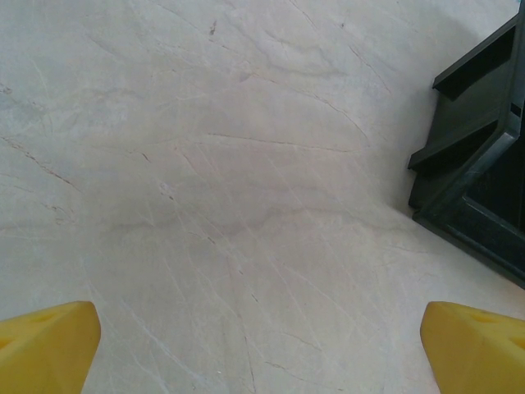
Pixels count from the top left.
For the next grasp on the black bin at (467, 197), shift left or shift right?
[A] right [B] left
[A] right
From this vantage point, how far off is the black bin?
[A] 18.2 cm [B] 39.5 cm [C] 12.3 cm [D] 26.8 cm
[A] 18.2 cm
